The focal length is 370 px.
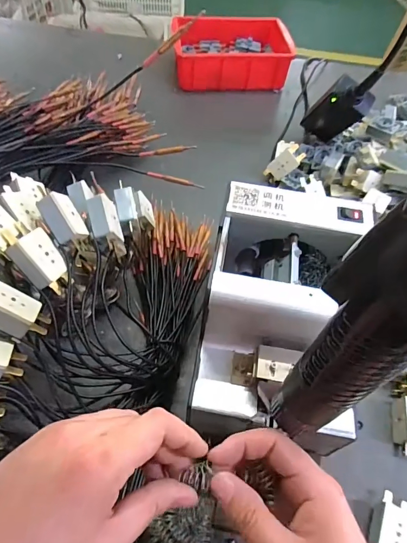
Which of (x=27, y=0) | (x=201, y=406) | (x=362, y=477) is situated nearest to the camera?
(x=201, y=406)

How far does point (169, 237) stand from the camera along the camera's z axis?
1.433 ft

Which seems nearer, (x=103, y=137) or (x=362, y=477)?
(x=362, y=477)

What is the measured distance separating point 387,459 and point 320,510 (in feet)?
0.58

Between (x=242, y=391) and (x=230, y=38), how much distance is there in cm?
65.7

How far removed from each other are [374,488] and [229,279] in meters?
0.23

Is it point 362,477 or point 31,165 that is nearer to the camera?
point 362,477

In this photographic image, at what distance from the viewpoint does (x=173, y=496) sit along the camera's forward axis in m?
0.21

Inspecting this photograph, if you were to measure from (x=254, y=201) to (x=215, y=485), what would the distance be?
0.684 ft

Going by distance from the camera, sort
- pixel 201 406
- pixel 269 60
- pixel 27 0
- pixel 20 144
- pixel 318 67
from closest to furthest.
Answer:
1. pixel 201 406
2. pixel 20 144
3. pixel 269 60
4. pixel 318 67
5. pixel 27 0

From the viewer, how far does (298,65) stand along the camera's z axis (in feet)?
2.28

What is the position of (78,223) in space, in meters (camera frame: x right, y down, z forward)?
(-0.100, -0.038, 0.299)

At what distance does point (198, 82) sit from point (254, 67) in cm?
9.6

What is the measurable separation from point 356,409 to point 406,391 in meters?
0.05

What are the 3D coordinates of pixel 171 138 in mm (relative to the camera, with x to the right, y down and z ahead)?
(-61, -250, 707)

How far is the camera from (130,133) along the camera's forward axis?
1.693 feet

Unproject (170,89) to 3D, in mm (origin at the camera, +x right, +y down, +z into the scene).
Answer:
(-59, -320, 659)

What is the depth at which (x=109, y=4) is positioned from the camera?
1.91 metres

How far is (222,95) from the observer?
0.67m

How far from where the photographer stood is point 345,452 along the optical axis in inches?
13.39

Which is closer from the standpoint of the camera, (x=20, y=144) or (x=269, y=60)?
(x=20, y=144)

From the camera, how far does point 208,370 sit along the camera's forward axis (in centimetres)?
29.6

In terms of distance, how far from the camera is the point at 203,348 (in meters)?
0.30
